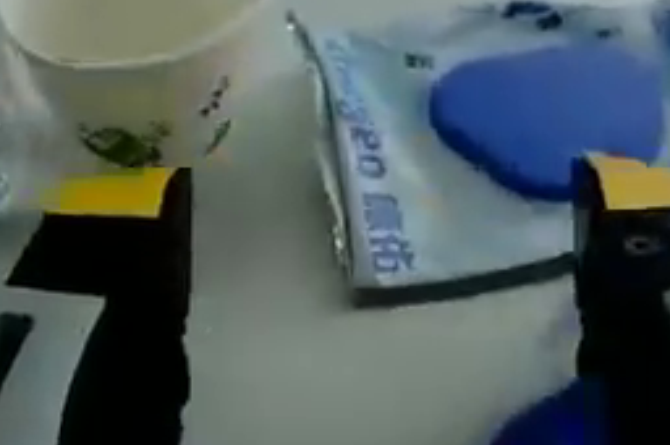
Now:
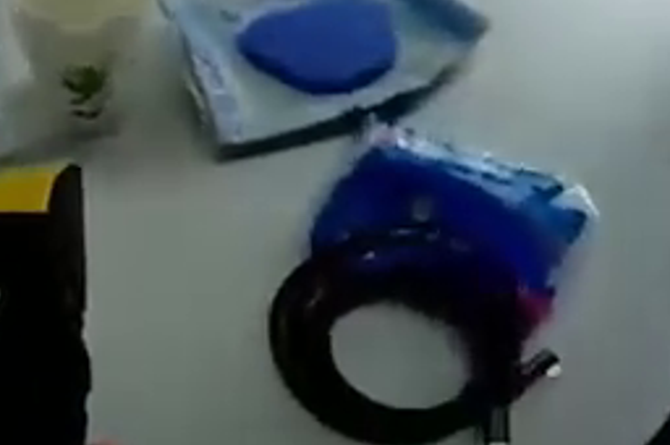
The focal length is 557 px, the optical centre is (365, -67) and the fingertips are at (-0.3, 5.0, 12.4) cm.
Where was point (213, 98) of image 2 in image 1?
[360, 198]
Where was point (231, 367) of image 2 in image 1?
out of view
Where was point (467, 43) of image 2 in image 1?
out of view
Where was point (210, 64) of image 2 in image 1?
[368, 137]
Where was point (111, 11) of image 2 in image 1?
[196, 39]
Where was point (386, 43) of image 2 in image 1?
[650, 119]
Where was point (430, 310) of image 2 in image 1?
out of view
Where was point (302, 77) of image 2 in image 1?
[516, 169]
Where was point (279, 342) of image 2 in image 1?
out of view
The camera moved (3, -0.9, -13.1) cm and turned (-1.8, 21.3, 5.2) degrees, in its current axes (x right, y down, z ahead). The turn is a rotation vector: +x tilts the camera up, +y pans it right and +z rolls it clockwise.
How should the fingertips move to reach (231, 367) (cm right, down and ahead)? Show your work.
In image 1: out of view, so can't triangulate
Depth ≈ 17.4 cm
Right of the camera ≈ -5.6 cm
Down from the camera ≈ 18.1 cm
Offset = (right, down, depth) - fingertips = (-5.6, 18.1, 17.4) - (-0.3, 5.0, 12.4) = (-5.3, 13.1, 5.0) cm
Between the fingers? no
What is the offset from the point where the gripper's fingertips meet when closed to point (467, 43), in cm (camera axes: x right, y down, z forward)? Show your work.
In image 1: out of view, so can't triangulate
Depth ≈ 38.1 cm
Right of the camera ≈ 7.1 cm
Down from the camera ≈ 7.7 cm
Offset = (right, down, depth) - fingertips = (7.1, 7.7, 38.1) - (-0.3, 5.0, 12.4) = (7.4, 2.7, 25.7) cm
Between the fingers? no
